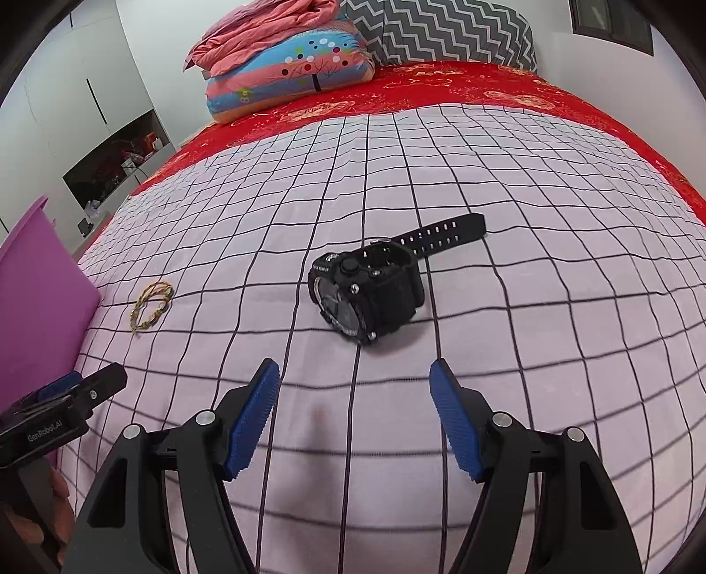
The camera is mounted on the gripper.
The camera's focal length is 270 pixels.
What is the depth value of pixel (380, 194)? Somewhere near 25.1 cm.
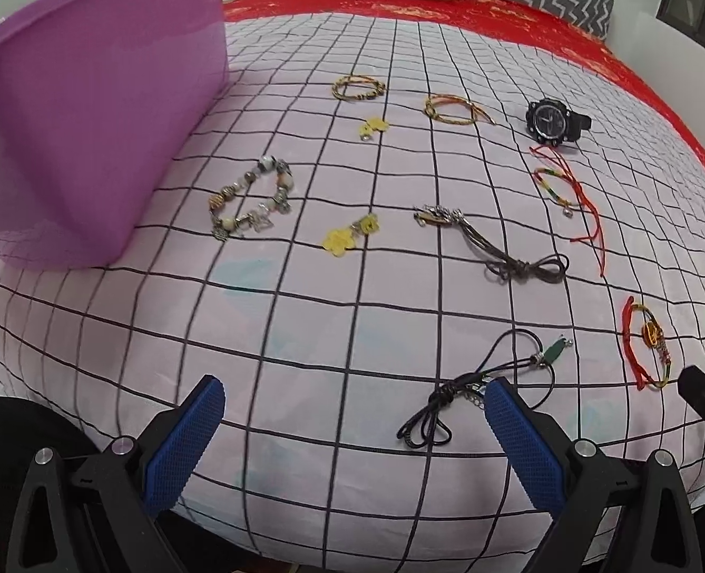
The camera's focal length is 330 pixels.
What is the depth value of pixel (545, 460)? Somewhere near 6.4 cm.
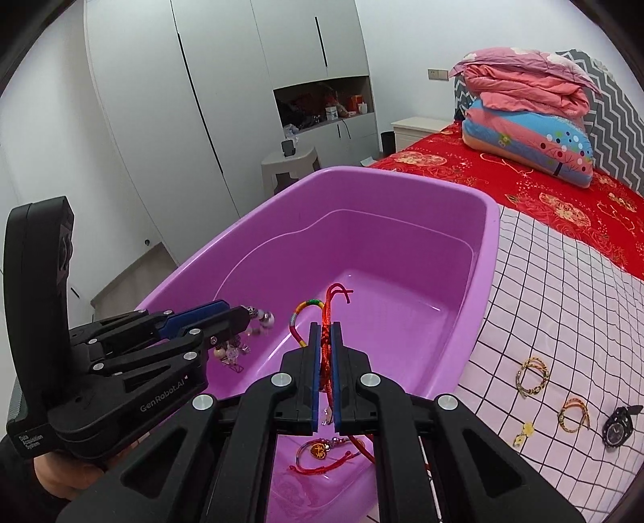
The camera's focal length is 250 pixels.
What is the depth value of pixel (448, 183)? Somewhere near 24.9 cm.
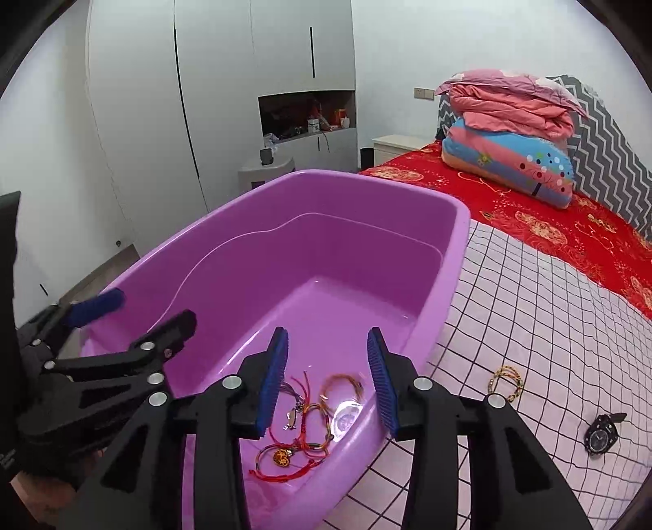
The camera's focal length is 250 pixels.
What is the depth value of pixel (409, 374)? Somewhere near 9.1 cm.
